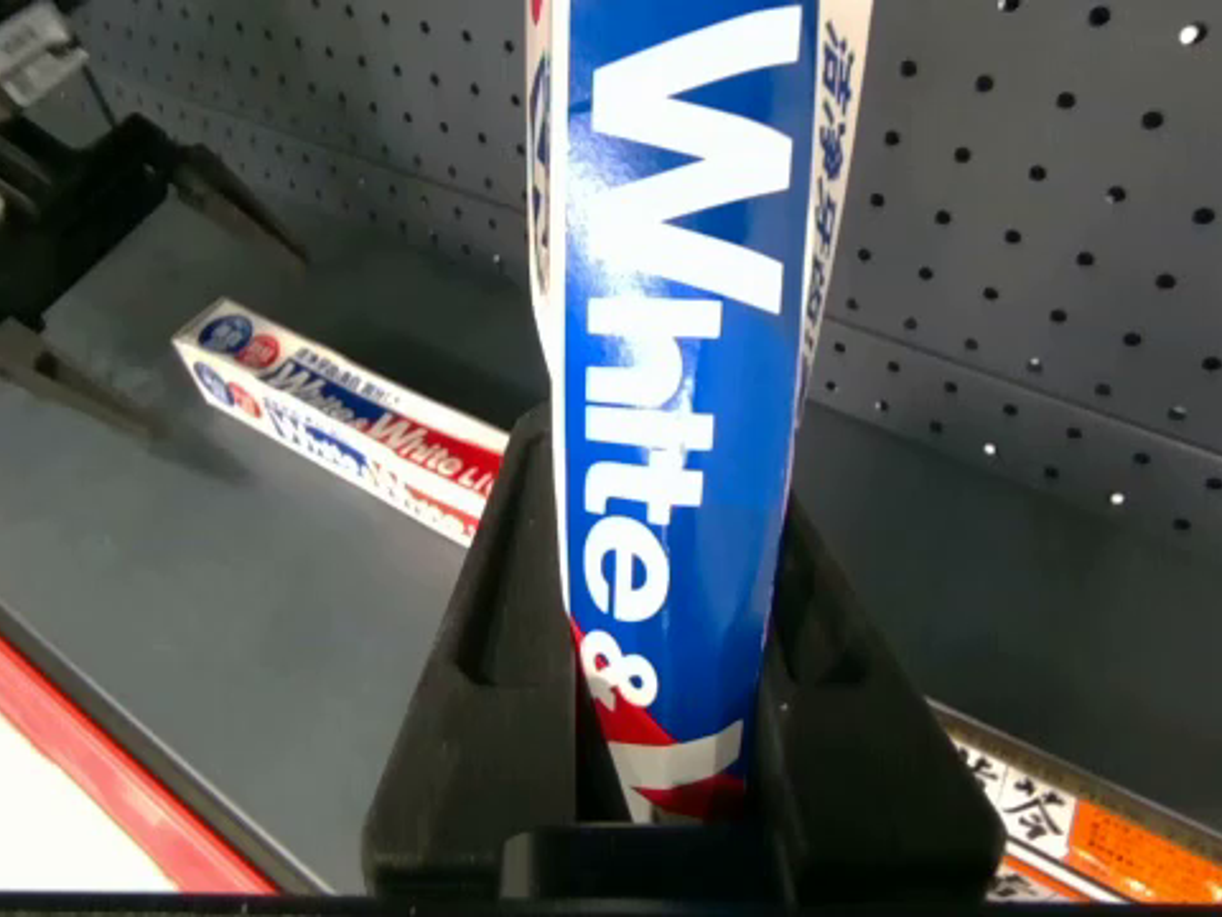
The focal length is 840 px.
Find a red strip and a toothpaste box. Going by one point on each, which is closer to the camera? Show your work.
Red strip: pixel (192, 854), depth ≈ 28.5 cm
Toothpaste box: pixel (385, 436), depth ≈ 33.1 cm
Depths: 28.5 < 33.1
Answer: red strip
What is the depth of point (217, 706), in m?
0.31
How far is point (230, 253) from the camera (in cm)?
48.2
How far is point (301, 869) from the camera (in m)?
0.27
